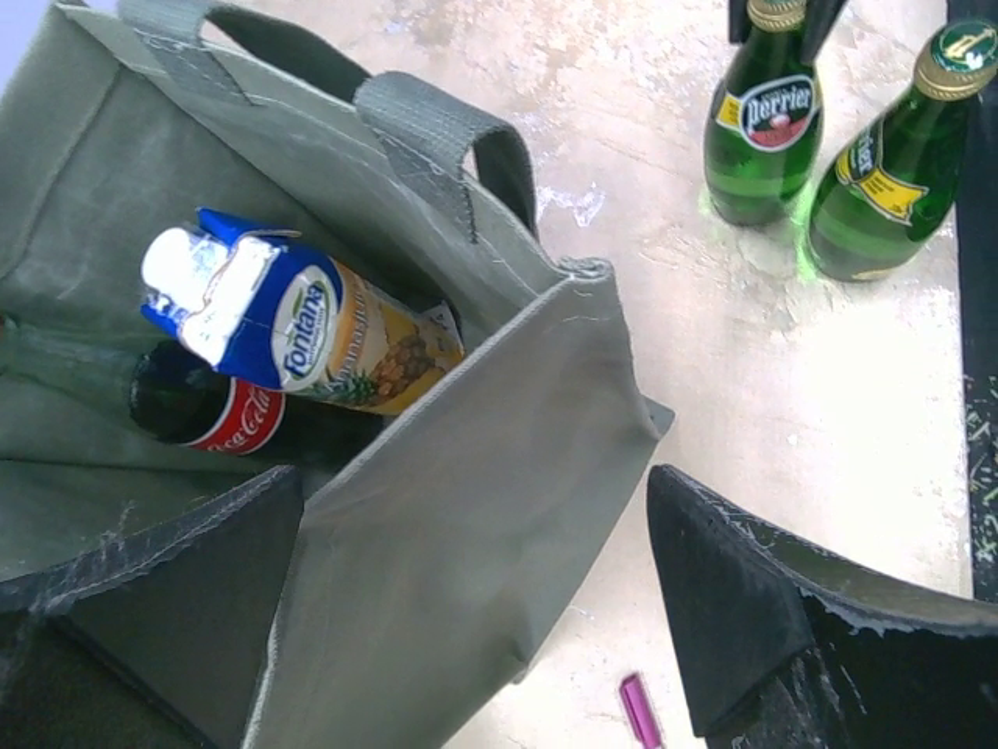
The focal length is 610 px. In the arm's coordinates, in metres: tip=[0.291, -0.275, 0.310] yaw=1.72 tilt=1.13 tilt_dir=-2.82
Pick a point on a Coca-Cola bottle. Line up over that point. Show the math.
Coca-Cola bottle: pixel (164, 390)
Going straight down, the gripper lands at: (638, 522)
Error right in the image ≈ -0.208 m
Error up in the image ≈ 0.062 m
Image right, in the arm's axes = (cos(yaw), sin(yaw)) = (cos(1.72), sin(1.72)) = (-0.149, 0.989)
Image up, in the arm's axes = (-sin(yaw), cos(yaw)) = (-0.989, -0.149)
Move = error right × image right + error up × image up = -0.208 × (-0.149, 0.989) + 0.062 × (-0.989, -0.149) = (-0.030, -0.215) m
New position = tip + move = (0.291, -0.275) + (-0.030, -0.215) = (0.261, -0.490) m
Distance to move = √((-0.030)² + (-0.215)²) = 0.217 m
Lined up already (within 0.02 m)? 0.217 ≥ 0.02, so no
